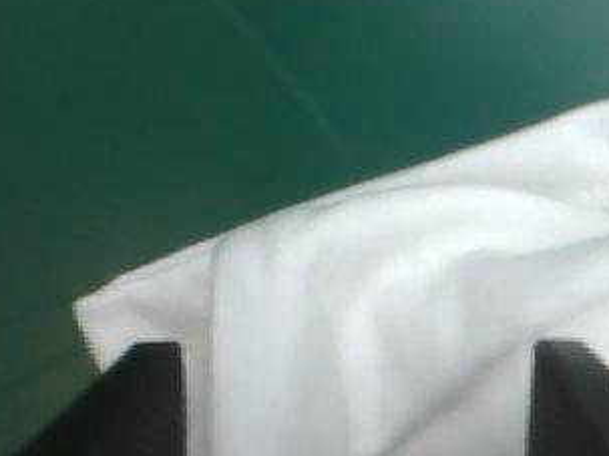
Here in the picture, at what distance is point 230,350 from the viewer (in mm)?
186

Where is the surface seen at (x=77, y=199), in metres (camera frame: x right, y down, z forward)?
(-0.044, -0.006, 0.194)

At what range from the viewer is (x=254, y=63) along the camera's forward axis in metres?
0.183

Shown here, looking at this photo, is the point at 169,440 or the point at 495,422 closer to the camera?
the point at 169,440

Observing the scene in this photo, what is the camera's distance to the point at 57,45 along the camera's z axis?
19.0 centimetres

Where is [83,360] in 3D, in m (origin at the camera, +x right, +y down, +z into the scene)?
(-0.043, 0.026, 0.199)

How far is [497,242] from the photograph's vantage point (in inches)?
6.96

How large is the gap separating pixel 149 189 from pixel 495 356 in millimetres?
71

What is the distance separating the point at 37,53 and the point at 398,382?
92 millimetres

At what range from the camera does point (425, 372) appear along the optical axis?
0.594 feet

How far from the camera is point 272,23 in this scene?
7.12 inches

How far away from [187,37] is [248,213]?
3.5cm

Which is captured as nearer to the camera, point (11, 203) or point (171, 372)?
point (171, 372)

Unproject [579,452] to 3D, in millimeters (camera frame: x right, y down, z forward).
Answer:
(27, 22, 98)

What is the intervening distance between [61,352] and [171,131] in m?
0.050

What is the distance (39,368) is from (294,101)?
74 mm

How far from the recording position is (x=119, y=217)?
0.193m

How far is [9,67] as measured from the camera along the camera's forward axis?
0.633 feet

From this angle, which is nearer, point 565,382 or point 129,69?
point 565,382

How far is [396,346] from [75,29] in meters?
0.085

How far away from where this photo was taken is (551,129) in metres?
0.173
